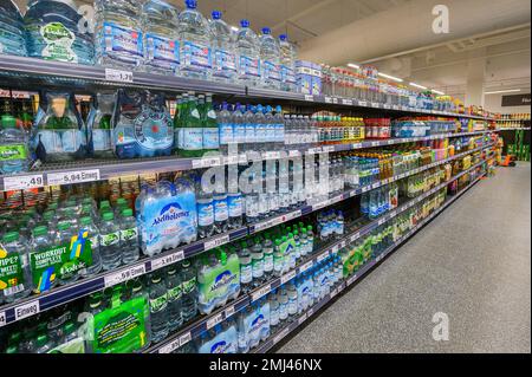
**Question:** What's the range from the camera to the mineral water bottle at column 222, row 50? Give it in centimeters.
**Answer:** Roughly 145.7 cm from the viewpoint.

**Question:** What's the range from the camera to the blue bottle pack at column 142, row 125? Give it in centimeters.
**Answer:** Roughly 128.0 cm from the viewpoint.

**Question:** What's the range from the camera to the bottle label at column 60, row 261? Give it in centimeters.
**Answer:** Roughly 106.6 cm from the viewpoint.

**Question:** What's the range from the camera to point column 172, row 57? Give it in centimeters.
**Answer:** Roughly 126.3 cm from the viewpoint.

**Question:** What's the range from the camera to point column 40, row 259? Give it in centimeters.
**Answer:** Roughly 102.9 cm from the viewpoint.

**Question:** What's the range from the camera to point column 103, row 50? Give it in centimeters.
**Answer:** Roughly 113.0 cm from the viewpoint.

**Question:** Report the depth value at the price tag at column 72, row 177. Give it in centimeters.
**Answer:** The camera is 101.6 cm from the price tag at column 72, row 177.

